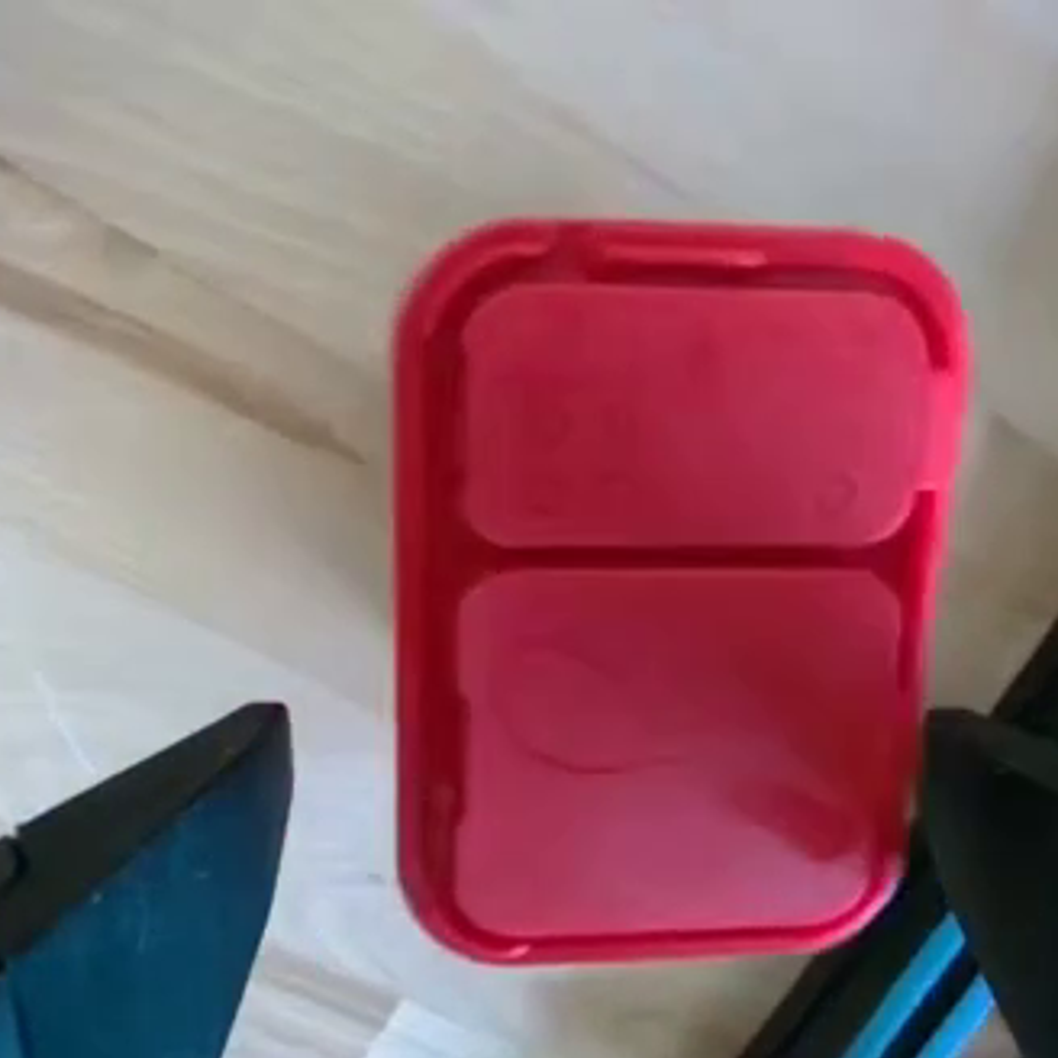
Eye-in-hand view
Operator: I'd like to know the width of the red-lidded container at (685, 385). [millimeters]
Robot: Maybe 47 millimeters.
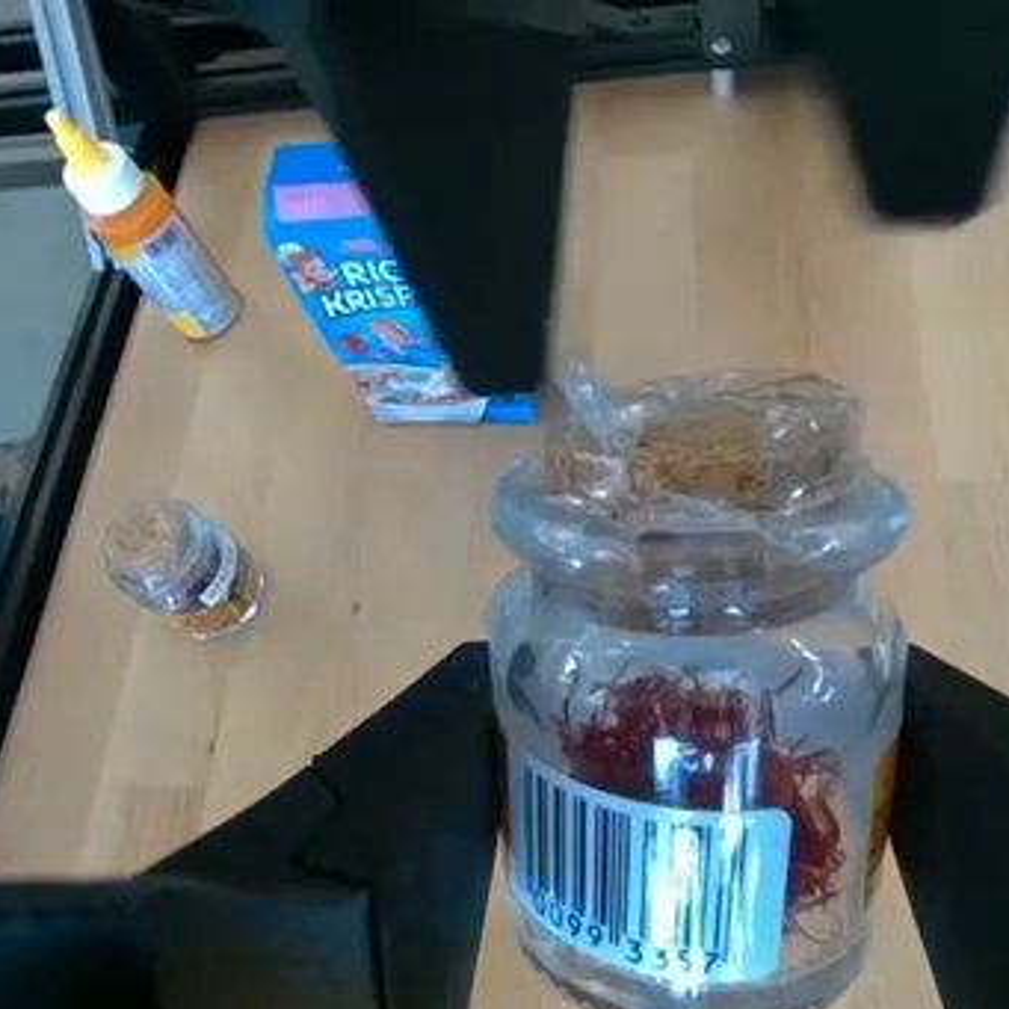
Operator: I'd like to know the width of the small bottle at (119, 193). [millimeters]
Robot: Maybe 33 millimeters.
